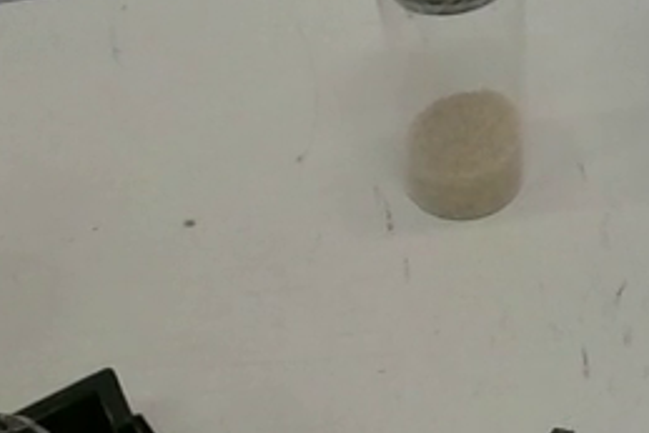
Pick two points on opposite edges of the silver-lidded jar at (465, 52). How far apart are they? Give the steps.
True size: about 6.1 cm
Edge pixels: (387, 52), (522, 52)
Size in pixels = 522 - 387 = 135 px
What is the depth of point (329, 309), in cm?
50.5
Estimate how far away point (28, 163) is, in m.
0.597
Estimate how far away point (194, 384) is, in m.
0.495
